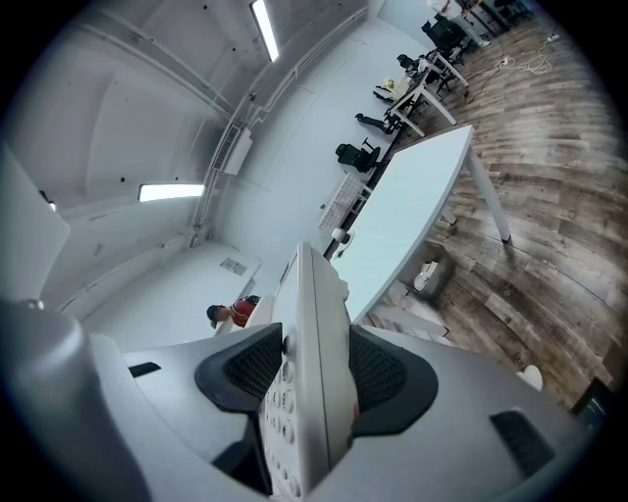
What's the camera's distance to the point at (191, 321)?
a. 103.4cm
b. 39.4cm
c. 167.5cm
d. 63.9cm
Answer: c.
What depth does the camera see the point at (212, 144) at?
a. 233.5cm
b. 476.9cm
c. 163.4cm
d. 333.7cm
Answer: a.
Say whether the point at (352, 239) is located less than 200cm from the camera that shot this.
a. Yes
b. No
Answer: a.
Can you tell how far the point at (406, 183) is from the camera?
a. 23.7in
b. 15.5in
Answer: a.
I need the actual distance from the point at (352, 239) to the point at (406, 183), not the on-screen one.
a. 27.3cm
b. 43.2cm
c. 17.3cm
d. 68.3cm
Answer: b.
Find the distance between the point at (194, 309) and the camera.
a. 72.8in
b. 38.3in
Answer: a.
